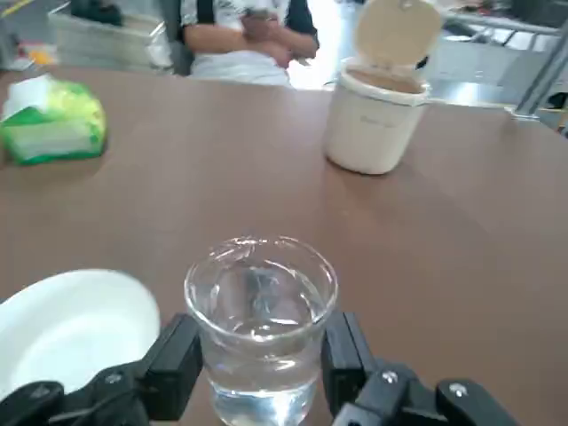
> Work out how far the bowl near 71,334 is from the camera's viewpoint.
27.1 cm.
> Which is at less depth: pixel 507,53 or pixel 57,51?
Pixel 57,51.
> Ranking pixel 351,272 and pixel 214,94 by distance from the camera, which comes out farther?
Pixel 214,94.
> What distance separates pixel 539,316 from the bowl near 71,334?
46.2 cm.
> Is distance camera to pixel 153,61 smaller than 250 cm? Answer yes or no.
Yes.
> How far is it from pixel 57,51 over to pixel 153,61?
75.2 cm.
> For pixel 210,46 and pixel 539,316, whose distance to the camera is larger?
Pixel 210,46.
